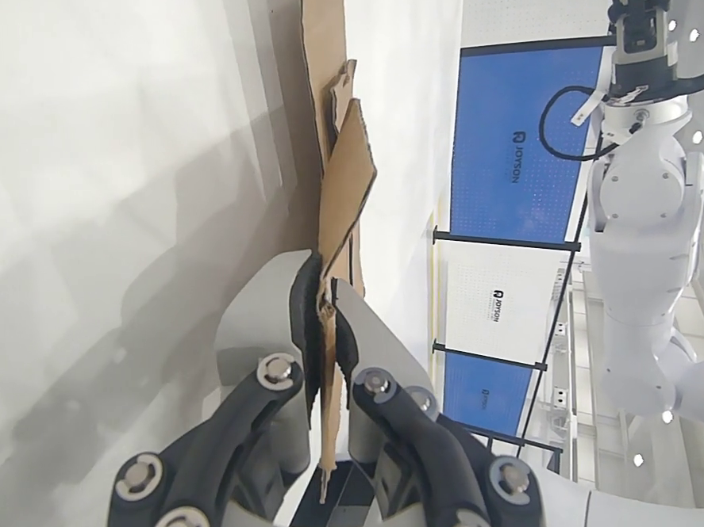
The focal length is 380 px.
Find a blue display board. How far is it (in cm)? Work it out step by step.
Pixel: (509, 190)
Edge pixels: (516, 238), (531, 49)
Span in pixels = √((531 - 516)² + (238 - 49)²) = 190 px
Actual span ≈ 135.3 cm
Distance from the camera = focal length × actual span / span in pixels = 380 × 135.3 / 190 = 270.6 cm
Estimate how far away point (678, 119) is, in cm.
34.7
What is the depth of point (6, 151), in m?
0.070
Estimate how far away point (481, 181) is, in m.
2.936
